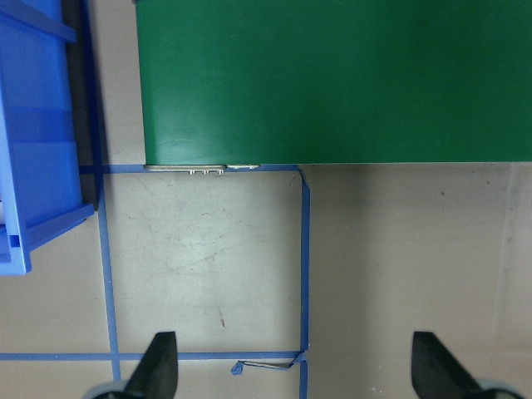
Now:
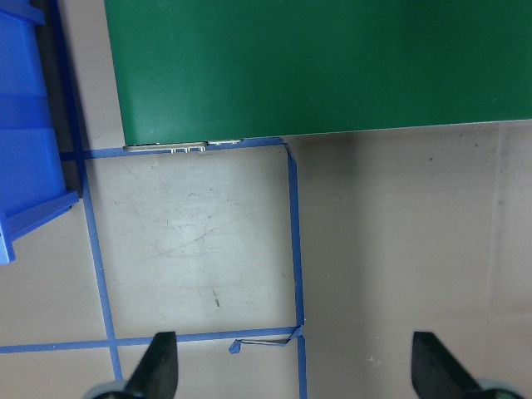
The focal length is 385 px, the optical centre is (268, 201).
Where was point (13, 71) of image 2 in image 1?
[42, 87]
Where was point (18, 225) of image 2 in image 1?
[36, 237]
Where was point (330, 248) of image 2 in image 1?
[338, 274]
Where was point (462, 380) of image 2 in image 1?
on the gripper
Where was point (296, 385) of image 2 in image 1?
out of view
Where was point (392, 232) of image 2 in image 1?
[401, 262]
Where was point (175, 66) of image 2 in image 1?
[200, 90]
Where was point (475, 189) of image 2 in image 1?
[485, 225]
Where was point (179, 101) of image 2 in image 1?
[200, 125]
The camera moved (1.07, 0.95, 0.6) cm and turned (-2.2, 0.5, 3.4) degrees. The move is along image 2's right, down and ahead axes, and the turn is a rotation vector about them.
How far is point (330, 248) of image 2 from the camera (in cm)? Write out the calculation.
Match in image 1: (338, 274)
Lens distortion: small
Without the rotation = (338, 274) rotated by (2.2, -0.5, -3.4) degrees = (338, 255)
Parallax in x = 338 - 330 = 8 px, too small to triangulate
Depth ≈ 46.2 cm
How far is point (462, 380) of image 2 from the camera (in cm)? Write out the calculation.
Match in image 1: it moves with the camera, so can't triangulate
Depth ≈ 11.3 cm
